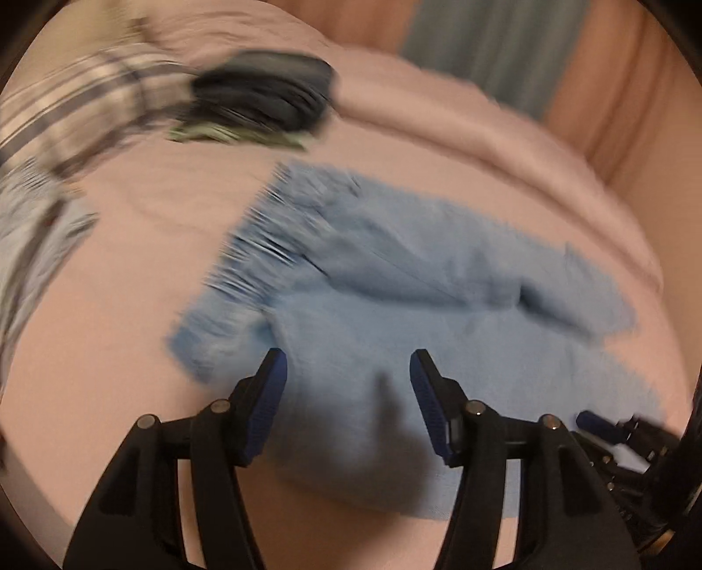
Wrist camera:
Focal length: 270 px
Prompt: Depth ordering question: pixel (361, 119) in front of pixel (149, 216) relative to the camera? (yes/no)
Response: No

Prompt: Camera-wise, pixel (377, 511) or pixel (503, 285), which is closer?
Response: Pixel (377, 511)

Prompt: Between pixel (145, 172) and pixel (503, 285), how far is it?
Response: ~0.428 m

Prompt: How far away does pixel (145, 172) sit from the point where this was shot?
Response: ~0.246 m

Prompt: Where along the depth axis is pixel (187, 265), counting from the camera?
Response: ~0.182 m

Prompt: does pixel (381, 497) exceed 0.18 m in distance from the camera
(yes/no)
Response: No

